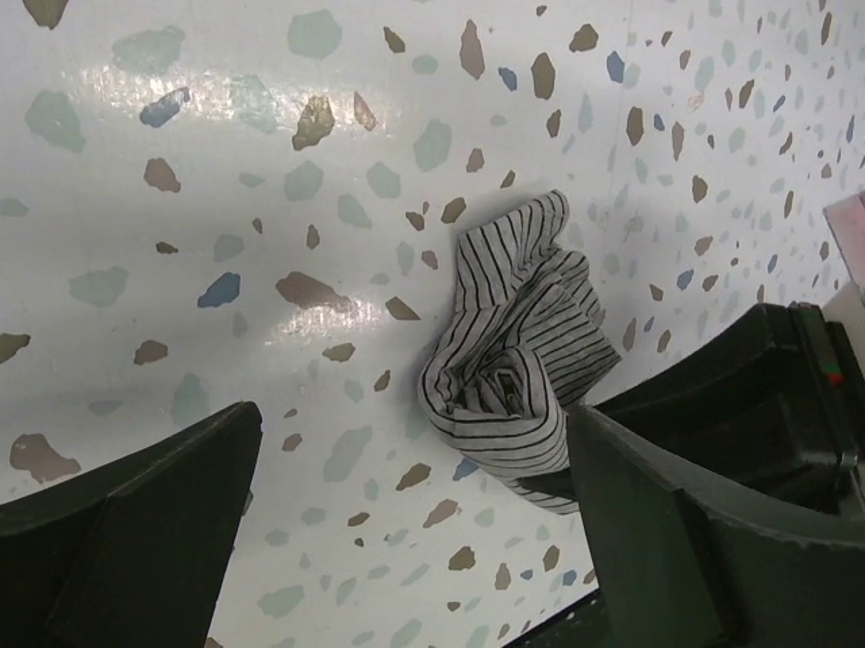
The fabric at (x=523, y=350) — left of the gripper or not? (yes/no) no
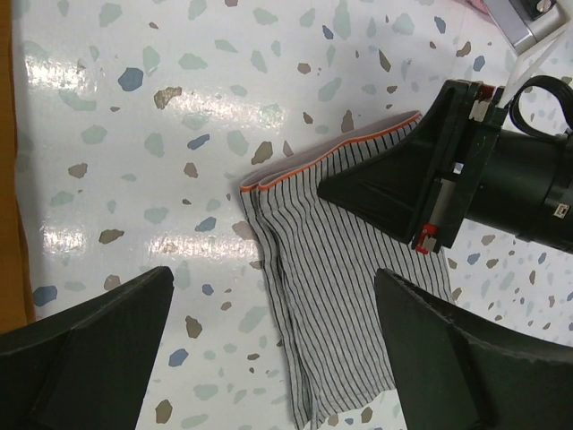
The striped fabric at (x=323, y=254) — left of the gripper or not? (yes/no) no
